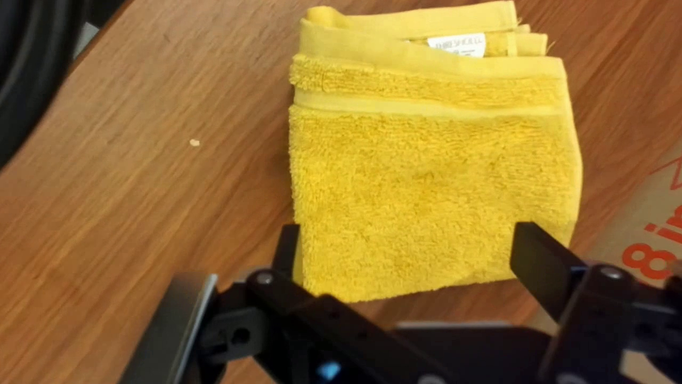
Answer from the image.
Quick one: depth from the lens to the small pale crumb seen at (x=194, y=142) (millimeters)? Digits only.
244
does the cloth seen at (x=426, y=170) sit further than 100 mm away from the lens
Yes
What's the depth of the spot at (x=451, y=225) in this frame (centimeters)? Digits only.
25.9
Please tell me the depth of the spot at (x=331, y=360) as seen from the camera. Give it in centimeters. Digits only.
8.3
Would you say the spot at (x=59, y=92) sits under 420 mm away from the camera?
Yes
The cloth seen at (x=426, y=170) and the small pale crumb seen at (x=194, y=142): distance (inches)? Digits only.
5.7
